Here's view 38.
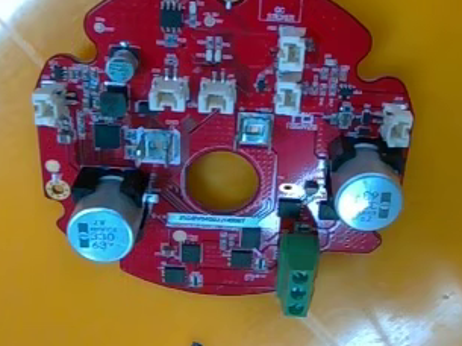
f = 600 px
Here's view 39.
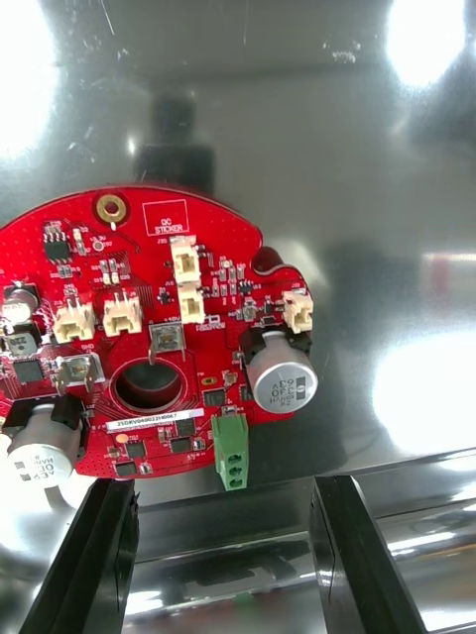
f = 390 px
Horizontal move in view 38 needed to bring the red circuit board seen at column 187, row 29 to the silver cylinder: left.
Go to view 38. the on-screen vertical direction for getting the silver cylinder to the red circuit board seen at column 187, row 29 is up
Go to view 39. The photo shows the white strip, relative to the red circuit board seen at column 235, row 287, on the left.
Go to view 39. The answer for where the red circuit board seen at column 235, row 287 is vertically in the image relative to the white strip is up.
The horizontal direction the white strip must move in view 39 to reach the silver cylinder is right.
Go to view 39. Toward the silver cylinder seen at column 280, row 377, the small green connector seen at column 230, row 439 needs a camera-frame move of 0.5 inches right, 0.8 inches up and 0.7 inches back.
